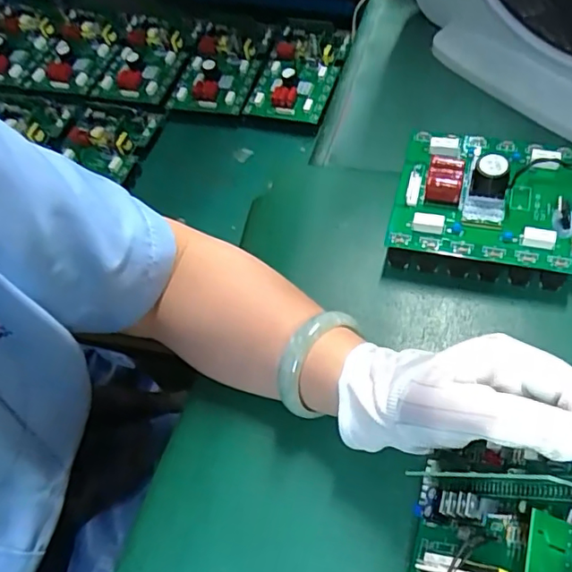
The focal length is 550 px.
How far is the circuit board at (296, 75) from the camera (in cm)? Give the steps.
Edges: (243, 113), (348, 32)
Physical size: about 22.3 cm
Apparent size = sqrt((348 - 243)^2 + (113 - 32)^2) = 133 px
Depth = focal length * physical size / apparent size = 550 * 22.3 / 133 = 92.2 cm
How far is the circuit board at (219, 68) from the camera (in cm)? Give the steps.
Edges: (166, 106), (271, 30)
Physical size: about 22.1 cm
Apparent size = sqrt((271 - 166)^2 + (106 - 30)^2) = 130 px
Depth = focal length * physical size / apparent size = 550 * 22.1 / 130 = 93.5 cm
